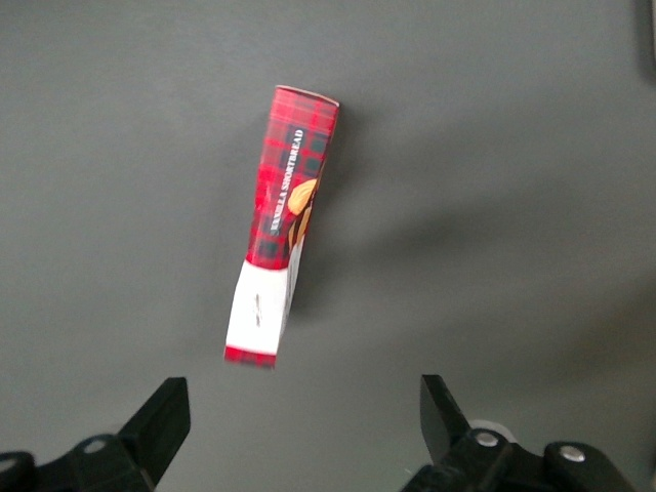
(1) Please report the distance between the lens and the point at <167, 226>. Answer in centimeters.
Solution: About 38.0 cm
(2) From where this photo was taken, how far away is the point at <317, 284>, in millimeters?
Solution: About 401 mm
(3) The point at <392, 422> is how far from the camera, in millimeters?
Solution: About 464 mm
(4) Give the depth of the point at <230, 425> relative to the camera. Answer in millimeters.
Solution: About 465 mm
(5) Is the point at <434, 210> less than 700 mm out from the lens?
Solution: Yep
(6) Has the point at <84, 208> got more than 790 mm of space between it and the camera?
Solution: Nope
